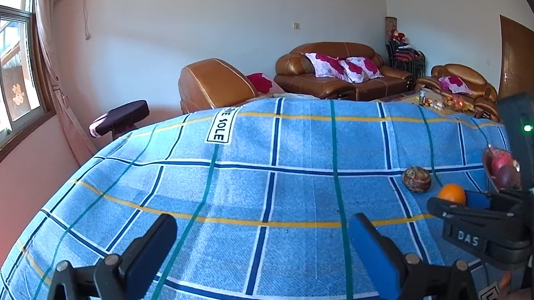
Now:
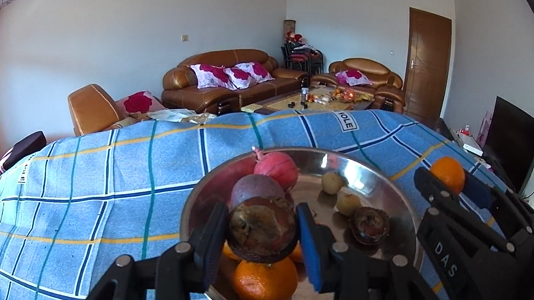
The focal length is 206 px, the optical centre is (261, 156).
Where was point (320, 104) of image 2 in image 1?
[436, 109]
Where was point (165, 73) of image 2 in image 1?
[278, 58]
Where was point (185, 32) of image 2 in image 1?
[295, 20]
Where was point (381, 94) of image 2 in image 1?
[480, 106]
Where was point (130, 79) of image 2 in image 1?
[242, 60]
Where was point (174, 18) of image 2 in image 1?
[284, 5]
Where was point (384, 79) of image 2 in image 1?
[482, 90]
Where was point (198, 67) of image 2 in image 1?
[313, 55]
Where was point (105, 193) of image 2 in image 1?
[388, 169]
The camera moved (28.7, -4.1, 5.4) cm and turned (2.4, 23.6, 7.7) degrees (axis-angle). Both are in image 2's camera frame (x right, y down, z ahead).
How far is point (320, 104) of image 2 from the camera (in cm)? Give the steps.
In image 1: (436, 109)
Lens distortion: too large to triangulate
Depth ≈ 164.9 cm
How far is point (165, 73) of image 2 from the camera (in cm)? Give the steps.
In image 1: (278, 58)
Lens distortion: too large to triangulate
Depth ≈ 228.6 cm
